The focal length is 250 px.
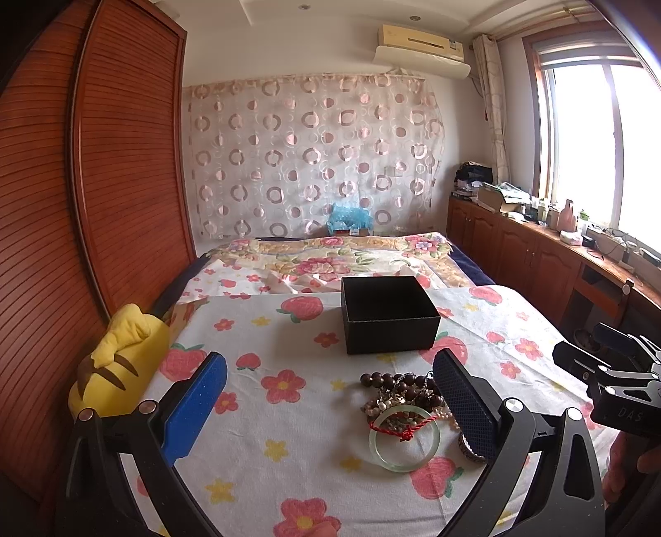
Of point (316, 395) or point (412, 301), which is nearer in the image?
point (316, 395)

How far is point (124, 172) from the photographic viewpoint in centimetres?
63.7

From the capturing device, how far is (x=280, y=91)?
1.64 metres

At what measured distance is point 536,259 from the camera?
1163 mm

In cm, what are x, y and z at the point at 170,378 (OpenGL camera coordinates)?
(-21.9, -13.4, -28.0)

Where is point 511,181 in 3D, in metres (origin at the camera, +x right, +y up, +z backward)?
(1.580, 0.867, -1.671)

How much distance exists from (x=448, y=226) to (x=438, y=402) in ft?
7.73

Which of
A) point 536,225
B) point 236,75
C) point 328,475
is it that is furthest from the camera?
point 236,75

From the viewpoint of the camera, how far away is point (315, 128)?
1826 mm

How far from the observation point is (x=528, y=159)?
1.41 metres

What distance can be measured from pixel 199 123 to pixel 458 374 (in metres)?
2.42

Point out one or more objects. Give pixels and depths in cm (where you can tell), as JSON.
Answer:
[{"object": "red cord", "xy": [407, 434]}, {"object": "bed", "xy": [289, 417], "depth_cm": 24.6}]

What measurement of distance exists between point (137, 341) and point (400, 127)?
89.11 inches

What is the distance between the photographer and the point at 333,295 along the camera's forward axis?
48.2 cm

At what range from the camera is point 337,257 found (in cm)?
135.8

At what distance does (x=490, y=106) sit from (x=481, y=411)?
2486 mm

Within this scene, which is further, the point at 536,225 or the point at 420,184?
the point at 420,184

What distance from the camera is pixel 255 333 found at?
37.8cm
